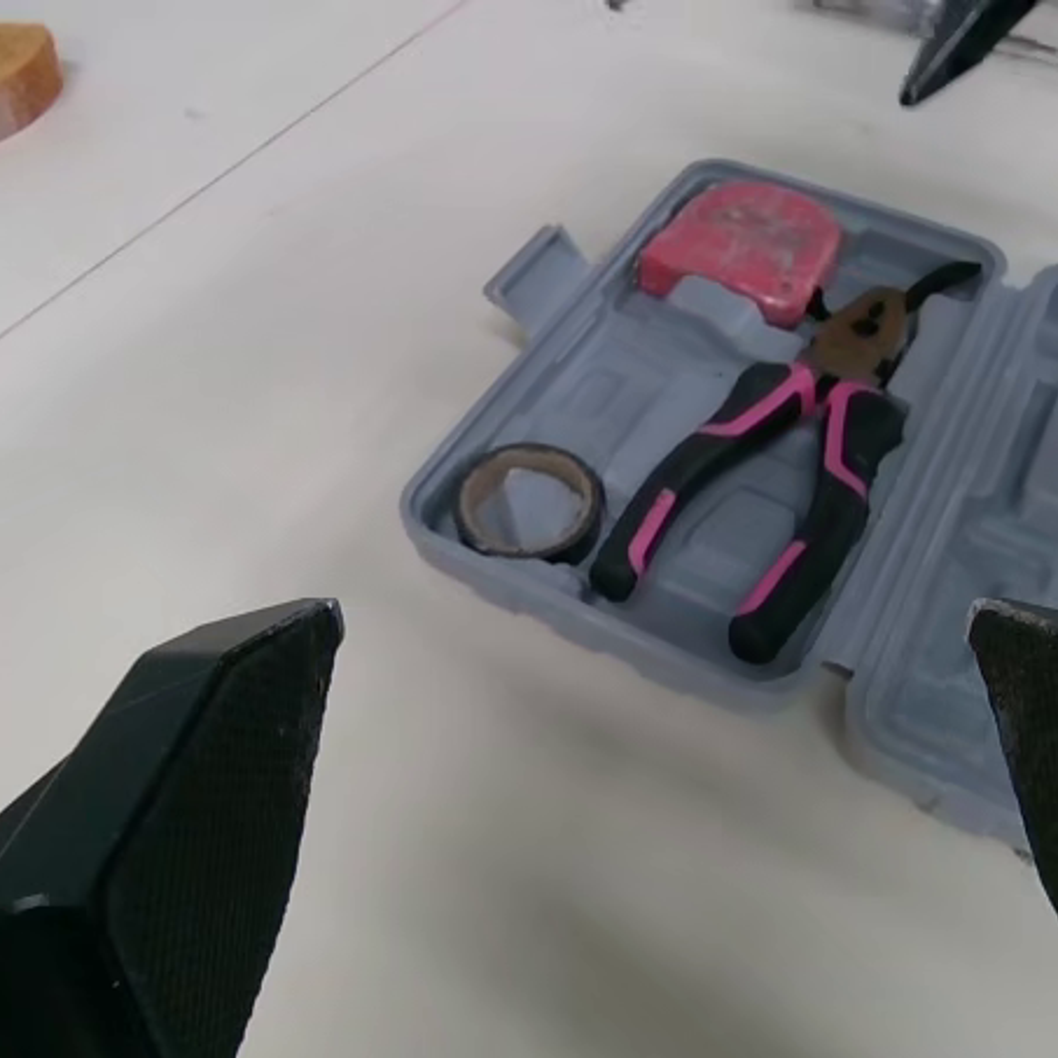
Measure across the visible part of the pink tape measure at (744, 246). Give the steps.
Actual span ≈ 6.1 cm
Opposite edges: (665, 226), (832, 269)
Apparent span = √((832 − 665)² + (269 − 226)²) = 172 px
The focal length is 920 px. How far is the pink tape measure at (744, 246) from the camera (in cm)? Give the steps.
Distance from the camera = focal length × actual span / apparent span = 920 × 6.1 / 172 = 32.6 cm
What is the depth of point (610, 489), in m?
0.27
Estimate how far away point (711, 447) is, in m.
0.27
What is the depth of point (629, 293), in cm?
31.9
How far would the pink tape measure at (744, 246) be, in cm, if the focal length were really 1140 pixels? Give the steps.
Distance from the camera = focal length × actual span / apparent span = 1140 × 6.1 / 172 = 40.4 cm
